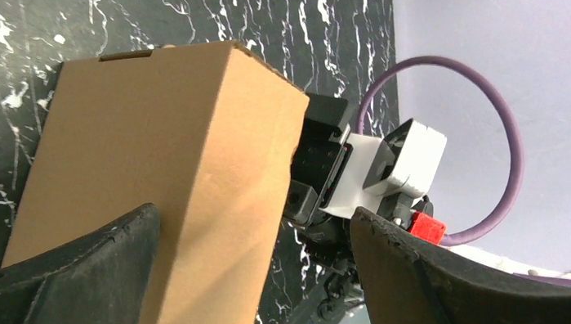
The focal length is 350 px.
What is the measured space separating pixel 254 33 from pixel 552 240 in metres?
0.716

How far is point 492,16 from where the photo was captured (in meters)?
0.625

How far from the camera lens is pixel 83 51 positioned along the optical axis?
26.4cm

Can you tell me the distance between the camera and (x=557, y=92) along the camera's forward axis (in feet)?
2.035

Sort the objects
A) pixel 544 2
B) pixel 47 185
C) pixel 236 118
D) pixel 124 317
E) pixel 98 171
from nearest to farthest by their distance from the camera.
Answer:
pixel 124 317
pixel 236 118
pixel 98 171
pixel 47 185
pixel 544 2

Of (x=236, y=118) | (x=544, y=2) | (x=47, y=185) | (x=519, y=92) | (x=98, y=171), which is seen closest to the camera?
(x=236, y=118)

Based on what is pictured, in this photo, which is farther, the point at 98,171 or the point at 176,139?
the point at 98,171

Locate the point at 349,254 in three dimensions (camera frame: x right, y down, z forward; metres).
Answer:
(0.061, 0.089, 0.347)

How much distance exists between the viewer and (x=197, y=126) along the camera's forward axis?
145mm

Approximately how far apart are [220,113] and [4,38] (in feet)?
0.630

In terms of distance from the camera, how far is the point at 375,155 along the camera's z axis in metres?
0.239

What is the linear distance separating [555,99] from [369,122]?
0.998 feet

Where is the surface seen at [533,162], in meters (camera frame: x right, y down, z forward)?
(0.460, 0.001, 0.687)

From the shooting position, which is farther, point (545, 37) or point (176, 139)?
point (545, 37)

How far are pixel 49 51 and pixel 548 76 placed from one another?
0.717 m

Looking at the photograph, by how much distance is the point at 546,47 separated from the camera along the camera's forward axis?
1.972ft

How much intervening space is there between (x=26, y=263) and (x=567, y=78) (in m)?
0.755

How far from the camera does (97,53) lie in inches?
10.71

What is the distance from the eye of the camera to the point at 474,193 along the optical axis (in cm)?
78.0

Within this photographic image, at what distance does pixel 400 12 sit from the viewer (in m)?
0.699

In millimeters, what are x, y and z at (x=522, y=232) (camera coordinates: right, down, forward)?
(486, 146, 758)

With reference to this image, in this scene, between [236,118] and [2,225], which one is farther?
[2,225]

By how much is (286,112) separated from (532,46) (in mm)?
620
